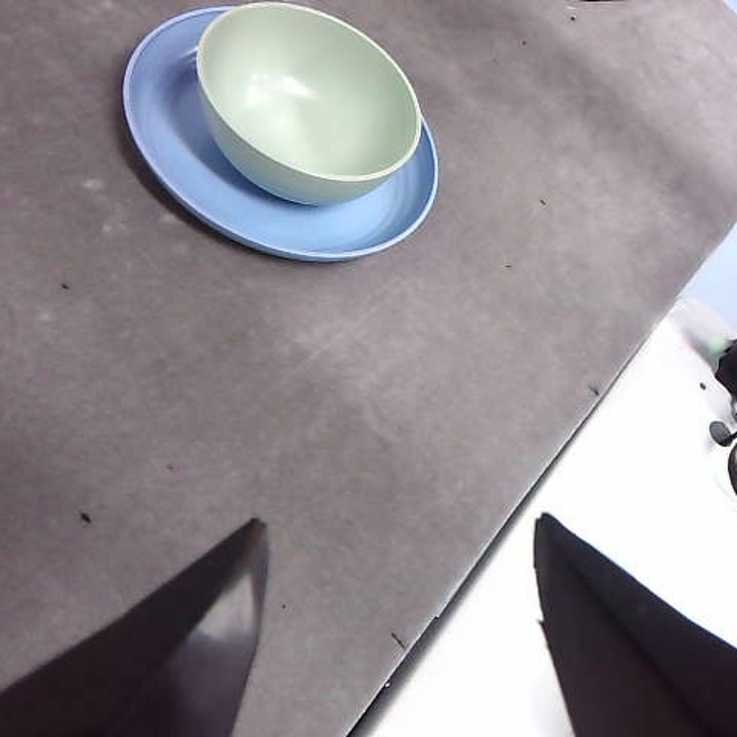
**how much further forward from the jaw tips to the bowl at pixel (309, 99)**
The bowl at pixel (309, 99) is 0.411 m ahead.

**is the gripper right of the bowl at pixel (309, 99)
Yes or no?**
Yes.

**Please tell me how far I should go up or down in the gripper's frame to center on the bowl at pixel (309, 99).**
The gripper should go 0.077 m up.

